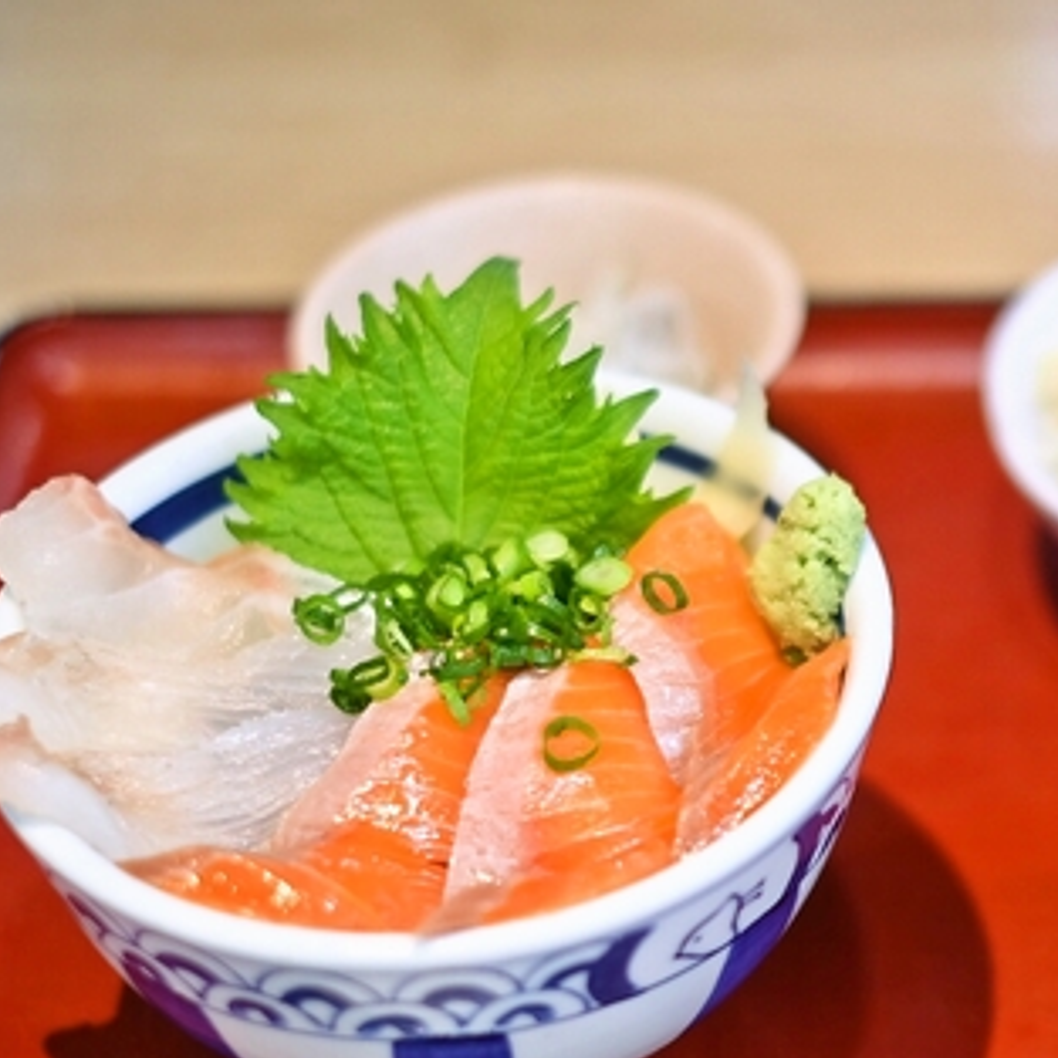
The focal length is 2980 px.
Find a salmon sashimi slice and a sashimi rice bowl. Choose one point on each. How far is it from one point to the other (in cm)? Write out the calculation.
Salmon sashimi slice: pixel (356, 826), depth: about 47.3 cm
Sashimi rice bowl: pixel (491, 752), depth: about 48.2 cm
Offset across the image: about 2.3 cm
Depth offset = 48.2 - 47.3 = 0.9 cm
Distance = sqrt(offset across the image^2 + depth offset^2) = sqrt(2.3^2 + 0.9^2) = 2.5 cm
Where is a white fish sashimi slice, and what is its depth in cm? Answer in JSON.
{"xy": [140, 684], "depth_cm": 49.3}
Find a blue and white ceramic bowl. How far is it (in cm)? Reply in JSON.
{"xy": [501, 971], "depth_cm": 44.6}
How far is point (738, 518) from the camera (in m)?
0.528
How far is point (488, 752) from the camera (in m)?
0.482
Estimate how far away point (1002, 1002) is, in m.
0.540
